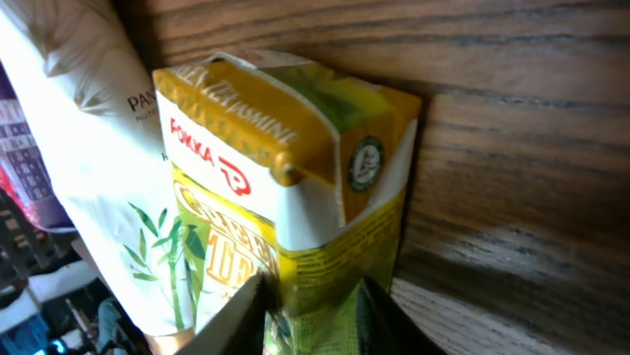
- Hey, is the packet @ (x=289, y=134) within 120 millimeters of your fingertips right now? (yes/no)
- Yes.
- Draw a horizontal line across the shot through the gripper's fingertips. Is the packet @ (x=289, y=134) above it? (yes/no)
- Yes.
